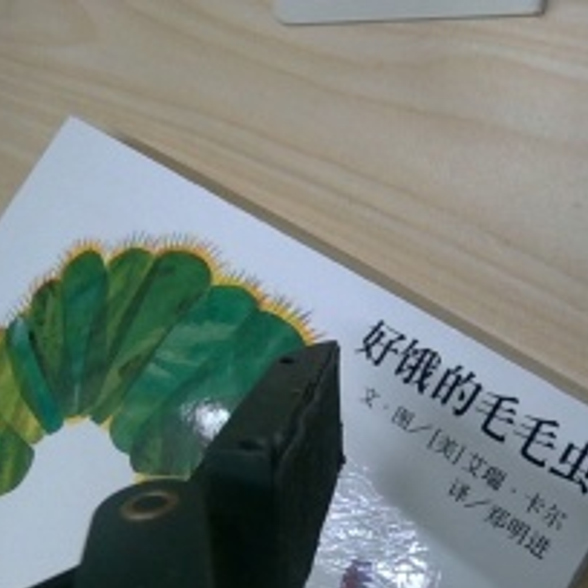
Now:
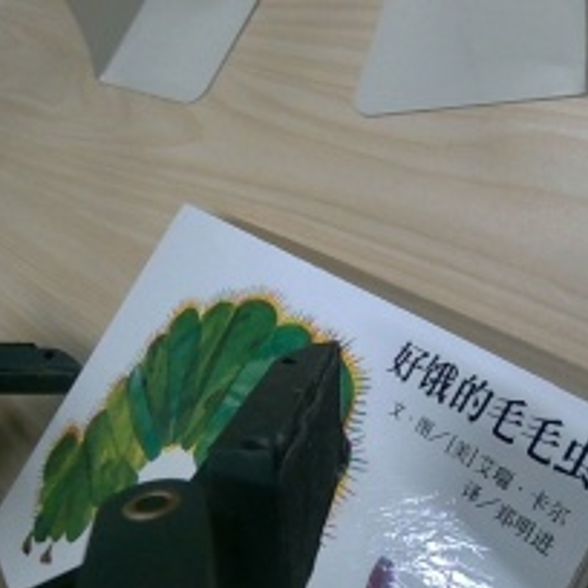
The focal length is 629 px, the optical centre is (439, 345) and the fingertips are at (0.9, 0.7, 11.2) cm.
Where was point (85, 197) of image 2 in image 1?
out of view
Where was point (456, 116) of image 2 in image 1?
[391, 31]
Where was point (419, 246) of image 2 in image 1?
[337, 181]
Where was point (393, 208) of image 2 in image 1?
[310, 135]
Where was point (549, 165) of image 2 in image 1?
[491, 94]
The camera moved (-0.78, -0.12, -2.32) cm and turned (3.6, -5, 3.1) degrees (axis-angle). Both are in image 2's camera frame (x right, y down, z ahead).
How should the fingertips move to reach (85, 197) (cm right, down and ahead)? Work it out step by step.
Match in image 1: out of view, so can't triangulate
Estimated depth: about 27.7 cm
Right of the camera: about -15.8 cm
Down from the camera: about -6.6 cm
Offset = (right, down, depth) - fingertips = (-15.8, -6.6, 27.7) - (0.9, 0.7, 11.2) = (-16.7, -7.3, 16.5) cm
Between the fingers? no
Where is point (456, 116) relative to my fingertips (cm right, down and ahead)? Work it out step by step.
Match in image 1: (391, 31)
Lens distortion: small
With the camera's turn undone = (391, 31) rotated by (-3.6, 5, -3.1) degrees = (431, 81)
Parallax in y = 81 - 116 = -35 px
Pixels from centre = 81 - 345 = -264 px
Depth = (focal length * move down - pixels from centre * move ahead) / parallax = (629 * (-0.12) - (-264) * (-2.32)) / (-35) = (-75.48 - 612.48) / (-35) = -687.96 / (-35) = 19.7 cm
Right of the camera = (x - centre x) * depth / focal length = (456 - 439) * 19.7 / 629 = 0.5 cm
Down from the camera = (y - centre y) * depth / focal length = (116 - 345) * 19.7 / 629 = -7.2 cm
Offset = (right, down, depth) - fingertips = (0.5, -7.2, 19.7) - (0.9, 0.7, 11.2) = (-0.4, -7.9, 8.5) cm
Between the fingers? no
